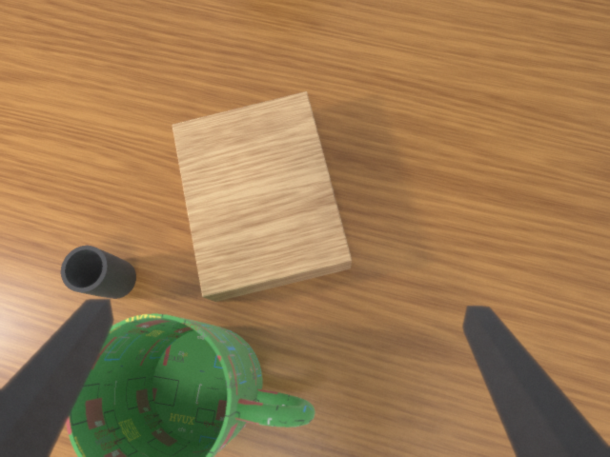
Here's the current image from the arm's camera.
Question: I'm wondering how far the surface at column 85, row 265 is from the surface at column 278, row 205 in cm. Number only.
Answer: 13.9

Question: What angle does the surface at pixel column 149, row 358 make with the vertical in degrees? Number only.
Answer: 1

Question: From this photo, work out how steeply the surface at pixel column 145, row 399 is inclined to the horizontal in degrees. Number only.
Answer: 89

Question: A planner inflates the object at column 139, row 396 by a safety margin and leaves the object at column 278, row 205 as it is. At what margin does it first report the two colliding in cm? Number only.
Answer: 1.6

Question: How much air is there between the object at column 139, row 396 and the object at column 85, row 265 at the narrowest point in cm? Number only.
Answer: 4.6

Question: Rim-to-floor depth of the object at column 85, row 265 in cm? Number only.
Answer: 4.5

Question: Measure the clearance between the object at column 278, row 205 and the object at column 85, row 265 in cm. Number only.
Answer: 5.3

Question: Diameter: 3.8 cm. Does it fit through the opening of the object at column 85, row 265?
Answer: No

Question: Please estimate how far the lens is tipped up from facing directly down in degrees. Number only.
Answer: 15

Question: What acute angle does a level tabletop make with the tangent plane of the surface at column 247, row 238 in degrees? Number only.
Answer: 0

